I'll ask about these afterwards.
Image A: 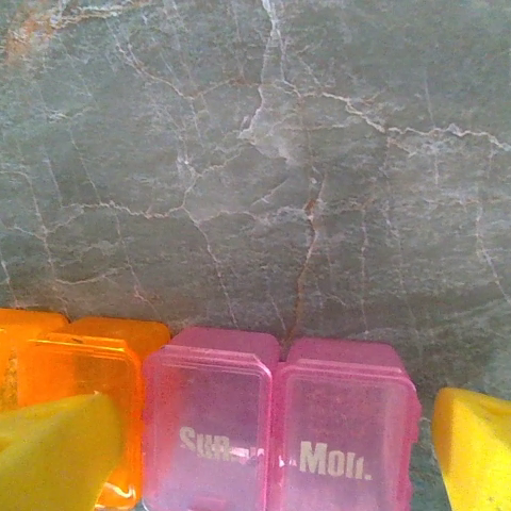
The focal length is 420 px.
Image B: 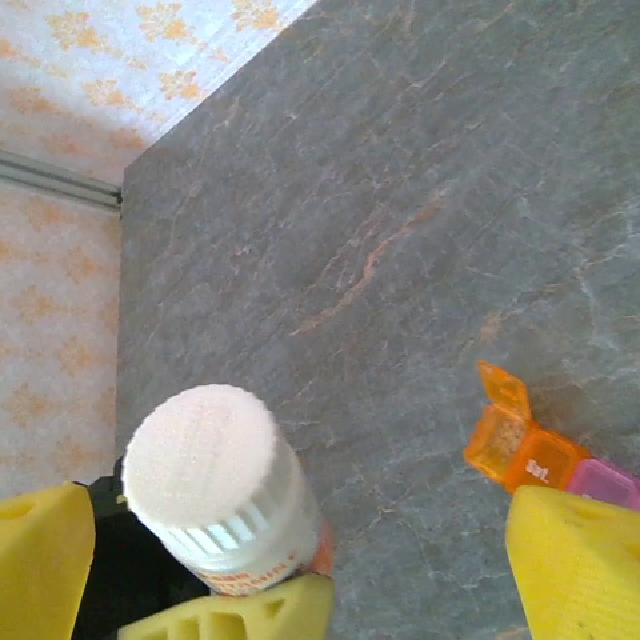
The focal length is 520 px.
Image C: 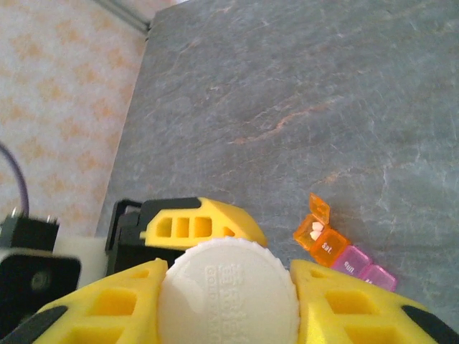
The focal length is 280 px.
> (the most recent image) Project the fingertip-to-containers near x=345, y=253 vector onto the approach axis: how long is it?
Close to 16.6 centimeters.
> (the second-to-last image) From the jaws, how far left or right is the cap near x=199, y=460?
I'd say 2.5 centimeters left.
